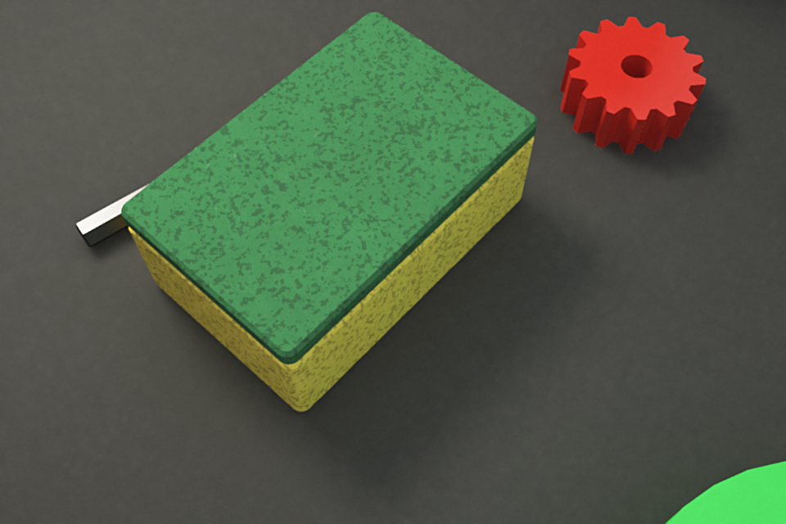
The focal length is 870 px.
What distance separates the sponge at pixel (333,204) from the camera?
A. 21.2 centimetres
B. 37.6 centimetres
A.
The gear at pixel (625,97) or pixel (317,191), which one's closer?
A. the gear at pixel (625,97)
B. pixel (317,191)
B.
How far off is pixel (448,228) from whoever took this picture?
A. 22.1 centimetres
B. 46.1 centimetres
C. 10.6 centimetres
A.
